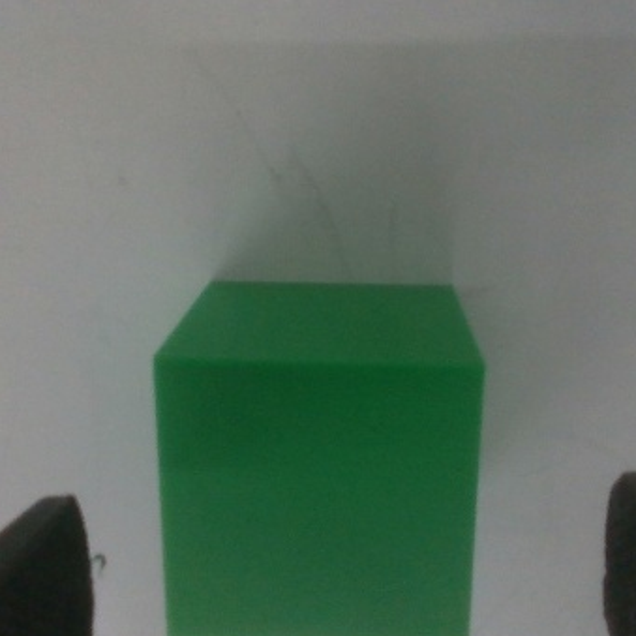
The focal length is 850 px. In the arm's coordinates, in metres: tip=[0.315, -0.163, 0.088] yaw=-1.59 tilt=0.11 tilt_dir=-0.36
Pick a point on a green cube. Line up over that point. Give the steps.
Green cube: at (319, 462)
Where the gripper would land: (352, 527)
Gap right in the image: about -0.005 m
Gap up in the image: about 0.011 m
Image right, in the arm's axes = (cos(yaw), sin(yaw)) = (cos(-1.59), sin(-1.59)) = (-0.019, -1.000)
Image up, in the arm's axes = (-sin(yaw), cos(yaw)) = (1.000, -0.019)
Move = gap right * image right + gap up * image up = -0.005 * (-0.019, -1.000) + 0.011 * (1.000, -0.019) = (0.011, 0.005) m
Goal = tip + move = (0.315, -0.163) + (0.011, 0.005) = (0.326, -0.158) m
Length of the move = sqrt(0.011^2 + 0.005^2) = 0.012 m
Lined up before moving (within 0.02 m)? 0.012 < 0.02, so yes
